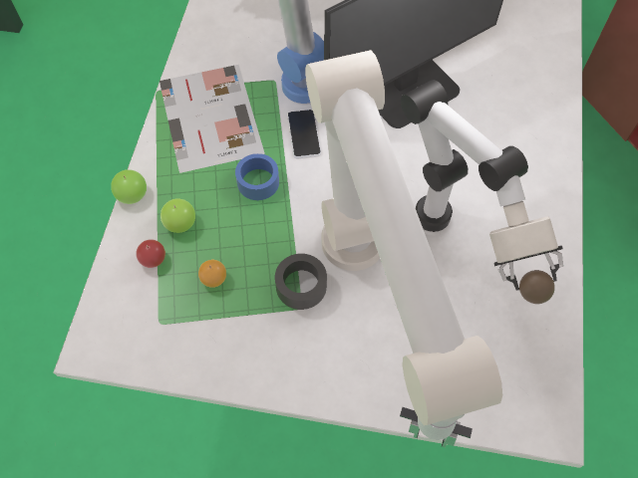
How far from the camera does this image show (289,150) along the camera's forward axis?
171.0 centimetres

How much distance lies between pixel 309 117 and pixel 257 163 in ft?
0.64

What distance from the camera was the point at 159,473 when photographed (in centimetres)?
224.9

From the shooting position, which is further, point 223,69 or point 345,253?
point 223,69

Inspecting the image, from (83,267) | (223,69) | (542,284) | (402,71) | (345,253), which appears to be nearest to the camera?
(542,284)

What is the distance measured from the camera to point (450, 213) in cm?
158.6

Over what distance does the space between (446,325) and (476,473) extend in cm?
137.3

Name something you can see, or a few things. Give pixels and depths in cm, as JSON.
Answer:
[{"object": "ball", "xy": [536, 287], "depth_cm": 133.7}]

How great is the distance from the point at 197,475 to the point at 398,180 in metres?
1.47

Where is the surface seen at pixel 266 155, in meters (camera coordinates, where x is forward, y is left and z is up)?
(1.643, 0.123, 0.195)

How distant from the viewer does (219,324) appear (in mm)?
1496

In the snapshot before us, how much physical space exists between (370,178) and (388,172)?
0.103 ft

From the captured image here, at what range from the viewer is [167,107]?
177.2cm

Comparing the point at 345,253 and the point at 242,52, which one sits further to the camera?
the point at 242,52

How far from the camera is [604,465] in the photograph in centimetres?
226.3

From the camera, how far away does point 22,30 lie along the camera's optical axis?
3.16 metres

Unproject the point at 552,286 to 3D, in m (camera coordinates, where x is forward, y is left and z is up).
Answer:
(1.345, -0.449, -0.091)

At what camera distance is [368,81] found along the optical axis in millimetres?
1231
